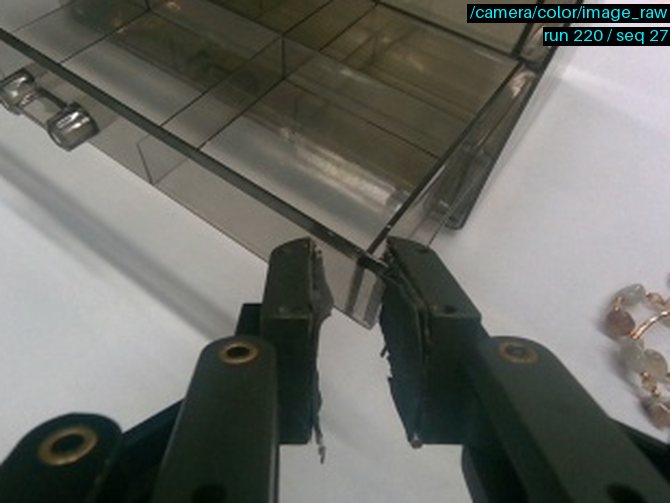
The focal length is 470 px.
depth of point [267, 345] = 71 millimeters
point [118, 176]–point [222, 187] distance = 101 millimeters
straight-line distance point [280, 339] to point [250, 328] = 10 millimeters
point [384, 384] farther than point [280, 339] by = 76 millimeters
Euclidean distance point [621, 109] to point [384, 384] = 197 millimeters
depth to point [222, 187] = 110 millimeters
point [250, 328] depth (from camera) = 82 millimeters
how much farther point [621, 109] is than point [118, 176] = 58 millimeters
